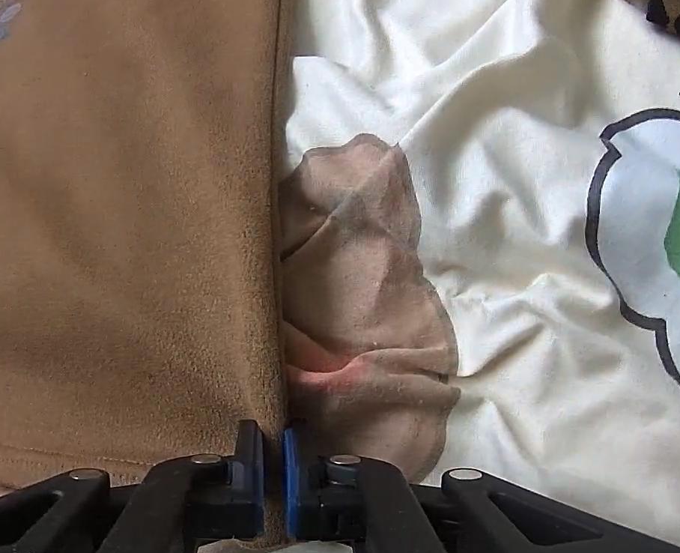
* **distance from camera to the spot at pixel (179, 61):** 225 mm
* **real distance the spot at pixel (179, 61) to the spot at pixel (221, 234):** 92 mm
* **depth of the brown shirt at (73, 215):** 217 mm
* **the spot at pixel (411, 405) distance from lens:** 171 mm
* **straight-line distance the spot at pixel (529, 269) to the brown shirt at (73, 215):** 181 mm
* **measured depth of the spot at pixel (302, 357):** 180 mm
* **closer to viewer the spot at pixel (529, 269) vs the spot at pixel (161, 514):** The spot at pixel (161, 514)
